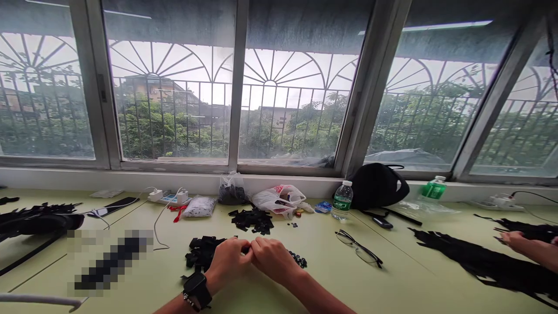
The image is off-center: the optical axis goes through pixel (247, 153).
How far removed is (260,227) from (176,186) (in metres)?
0.862

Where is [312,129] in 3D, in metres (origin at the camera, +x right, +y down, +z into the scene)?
(1.141, -0.564, 2.400)

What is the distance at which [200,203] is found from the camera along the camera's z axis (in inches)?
24.47

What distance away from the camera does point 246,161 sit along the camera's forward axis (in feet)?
3.762

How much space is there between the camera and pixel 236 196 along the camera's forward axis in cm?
64.2

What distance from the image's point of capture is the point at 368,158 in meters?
1.044

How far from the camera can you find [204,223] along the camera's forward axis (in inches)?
21.39

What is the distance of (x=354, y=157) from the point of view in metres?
0.806

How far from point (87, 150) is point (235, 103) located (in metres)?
0.936

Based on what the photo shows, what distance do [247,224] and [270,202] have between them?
0.498 ft

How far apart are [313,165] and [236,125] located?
0.613m

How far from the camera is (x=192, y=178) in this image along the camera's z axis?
1.112m

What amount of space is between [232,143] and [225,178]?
0.856ft

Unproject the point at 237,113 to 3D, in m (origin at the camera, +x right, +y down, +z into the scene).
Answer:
(-0.055, -0.290, 0.728)

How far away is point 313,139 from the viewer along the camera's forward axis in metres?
2.092

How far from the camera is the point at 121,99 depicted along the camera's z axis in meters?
6.646

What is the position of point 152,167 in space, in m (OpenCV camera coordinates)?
(-0.572, 0.107, 0.813)

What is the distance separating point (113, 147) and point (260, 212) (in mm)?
939
